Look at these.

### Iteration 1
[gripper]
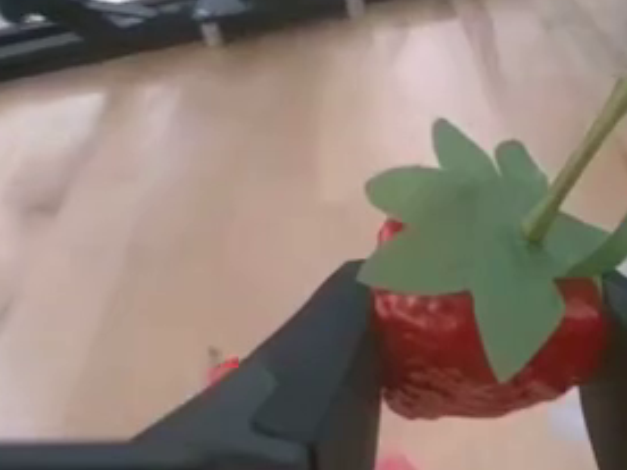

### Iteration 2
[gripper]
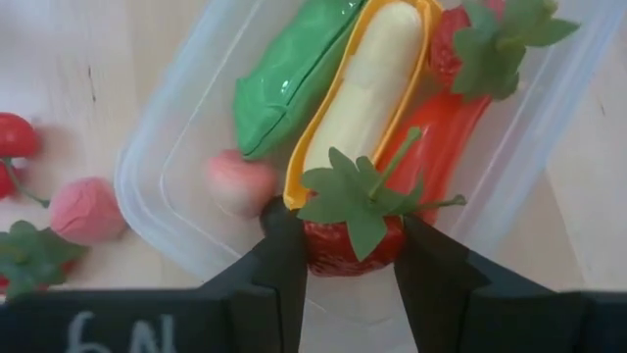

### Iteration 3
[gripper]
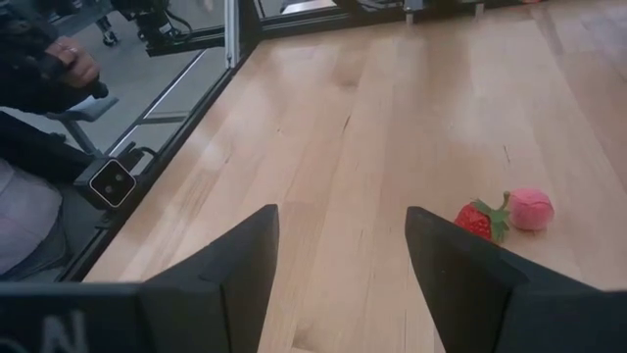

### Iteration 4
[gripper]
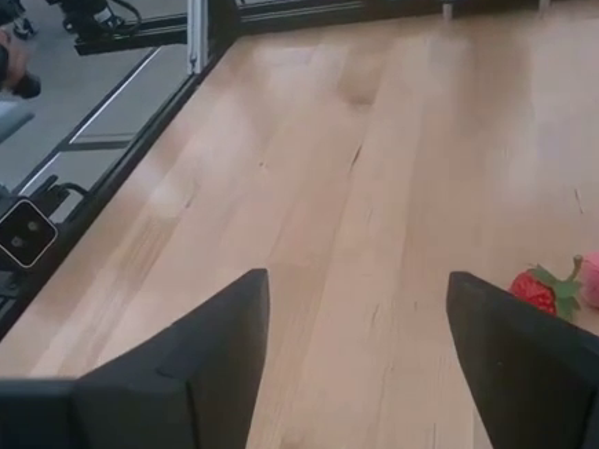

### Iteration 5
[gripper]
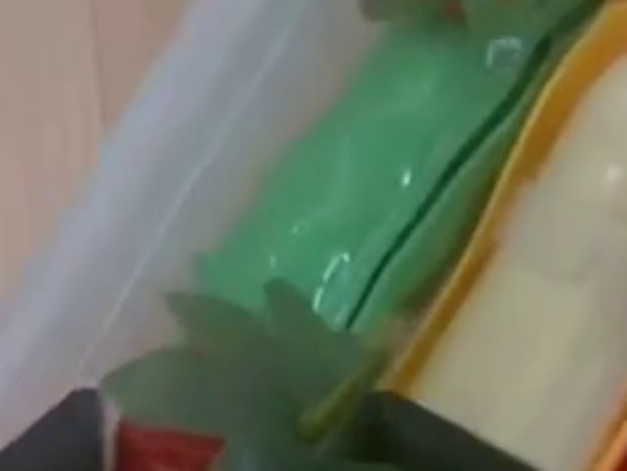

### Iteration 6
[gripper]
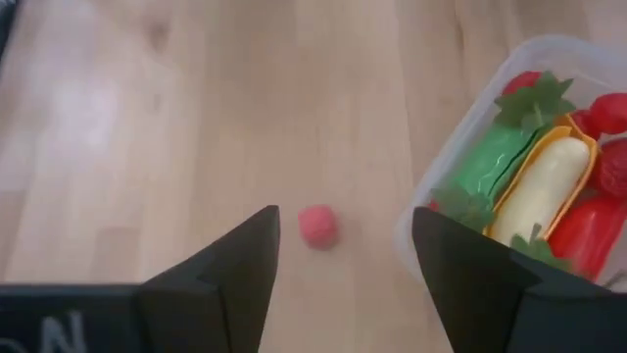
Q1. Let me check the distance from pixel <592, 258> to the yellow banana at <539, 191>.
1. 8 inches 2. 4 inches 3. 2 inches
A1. 3

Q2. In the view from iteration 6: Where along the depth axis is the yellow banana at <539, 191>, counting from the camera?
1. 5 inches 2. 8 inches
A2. 2

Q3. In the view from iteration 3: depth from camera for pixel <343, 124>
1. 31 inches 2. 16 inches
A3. 2

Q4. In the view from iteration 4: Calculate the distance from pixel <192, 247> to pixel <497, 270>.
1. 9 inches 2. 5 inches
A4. 1

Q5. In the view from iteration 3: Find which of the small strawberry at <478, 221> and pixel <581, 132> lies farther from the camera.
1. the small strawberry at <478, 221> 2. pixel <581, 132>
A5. 2

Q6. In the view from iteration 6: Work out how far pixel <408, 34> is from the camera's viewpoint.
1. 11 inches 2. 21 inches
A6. 1

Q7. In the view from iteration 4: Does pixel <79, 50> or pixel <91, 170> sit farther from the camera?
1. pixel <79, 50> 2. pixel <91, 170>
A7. 1

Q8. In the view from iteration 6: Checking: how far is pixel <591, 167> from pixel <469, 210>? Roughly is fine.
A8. 3 inches

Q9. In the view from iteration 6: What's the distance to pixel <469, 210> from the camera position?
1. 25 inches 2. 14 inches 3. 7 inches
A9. 3

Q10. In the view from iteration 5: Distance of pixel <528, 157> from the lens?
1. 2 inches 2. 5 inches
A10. 2

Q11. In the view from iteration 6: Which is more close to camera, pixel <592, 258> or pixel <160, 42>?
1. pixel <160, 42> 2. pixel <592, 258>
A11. 2

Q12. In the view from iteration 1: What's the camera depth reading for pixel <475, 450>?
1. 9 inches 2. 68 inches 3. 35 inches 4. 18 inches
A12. 1

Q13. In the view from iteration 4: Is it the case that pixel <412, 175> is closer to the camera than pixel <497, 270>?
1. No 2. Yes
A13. 1

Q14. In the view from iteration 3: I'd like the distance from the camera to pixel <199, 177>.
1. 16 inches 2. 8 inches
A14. 1

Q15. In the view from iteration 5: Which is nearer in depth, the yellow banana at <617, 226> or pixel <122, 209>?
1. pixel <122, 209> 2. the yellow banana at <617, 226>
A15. 2

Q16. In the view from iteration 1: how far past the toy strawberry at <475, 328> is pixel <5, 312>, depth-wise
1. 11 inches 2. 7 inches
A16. 1

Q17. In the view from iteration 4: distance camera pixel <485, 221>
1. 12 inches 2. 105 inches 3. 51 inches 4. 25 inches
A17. 1

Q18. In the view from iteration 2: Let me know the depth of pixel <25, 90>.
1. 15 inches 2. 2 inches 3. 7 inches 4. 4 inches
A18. 3

